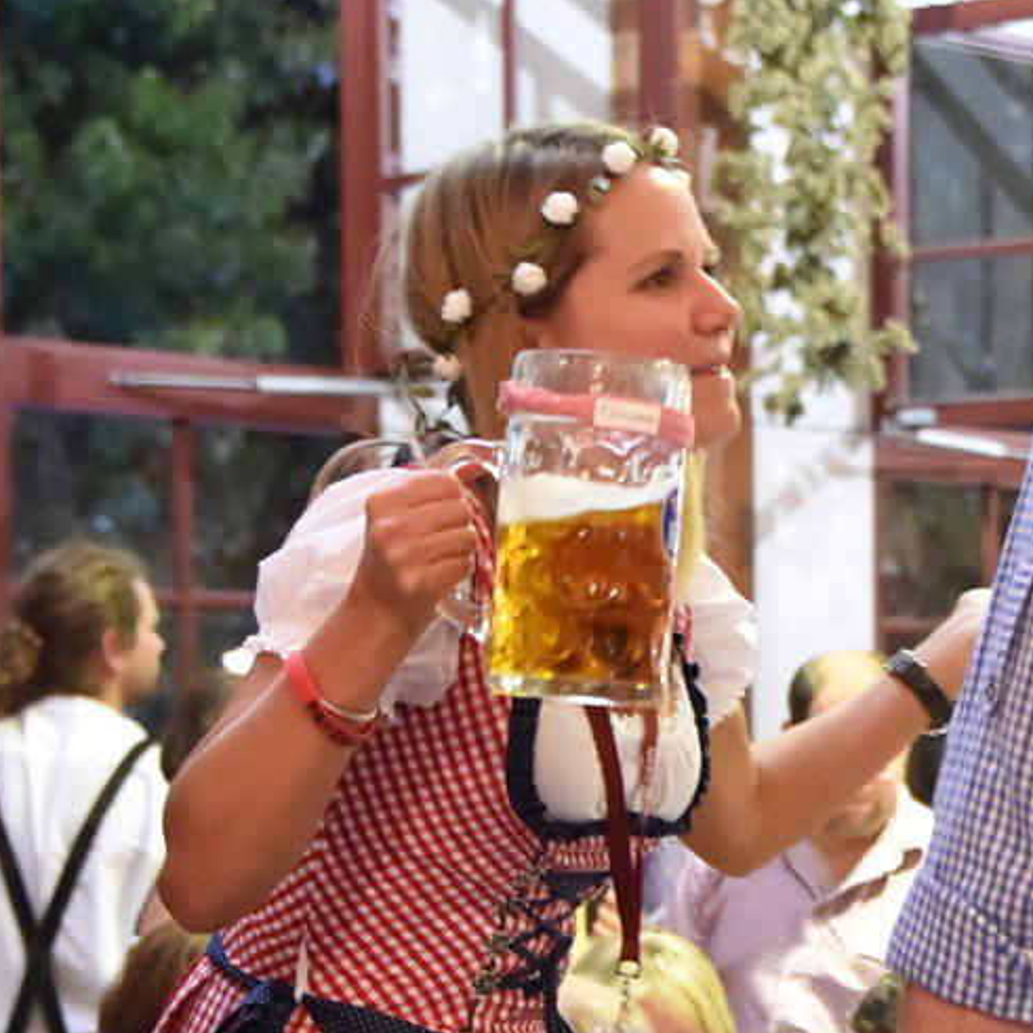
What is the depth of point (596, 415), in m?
1.44
